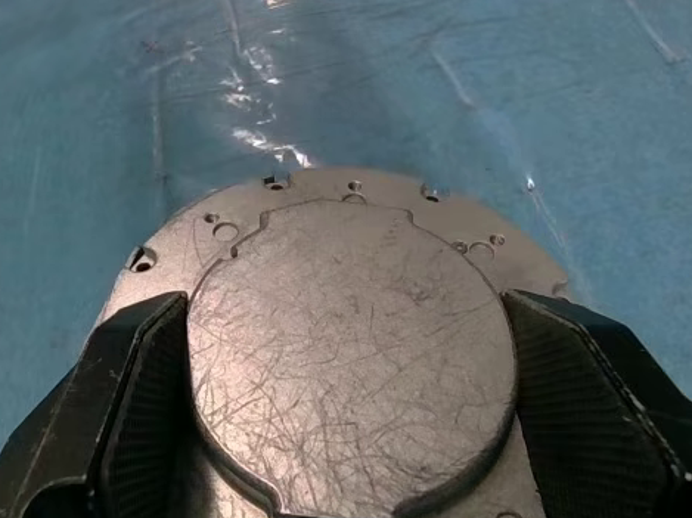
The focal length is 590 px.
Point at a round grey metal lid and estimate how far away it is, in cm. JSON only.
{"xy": [351, 349], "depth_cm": 9.1}
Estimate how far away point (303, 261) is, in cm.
10.2
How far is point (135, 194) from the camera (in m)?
0.186
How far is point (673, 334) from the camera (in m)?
0.137
